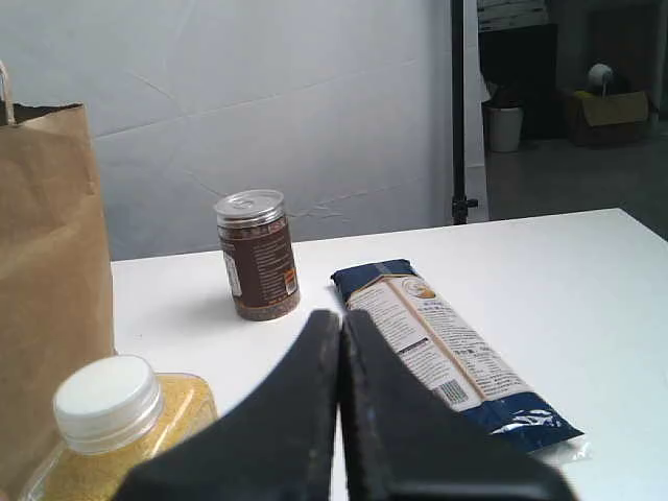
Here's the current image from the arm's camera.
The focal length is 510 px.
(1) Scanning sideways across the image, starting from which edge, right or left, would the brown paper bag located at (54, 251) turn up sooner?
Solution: left
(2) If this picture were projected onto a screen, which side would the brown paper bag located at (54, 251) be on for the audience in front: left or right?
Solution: left
